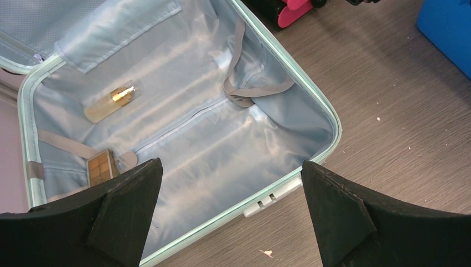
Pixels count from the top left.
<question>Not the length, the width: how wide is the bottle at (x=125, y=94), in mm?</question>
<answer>38 mm.</answer>
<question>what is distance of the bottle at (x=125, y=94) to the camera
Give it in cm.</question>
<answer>50.0 cm.</answer>
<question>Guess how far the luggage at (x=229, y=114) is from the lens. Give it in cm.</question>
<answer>43.9 cm.</answer>
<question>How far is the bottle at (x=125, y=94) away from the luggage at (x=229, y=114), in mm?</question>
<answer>233 mm.</answer>
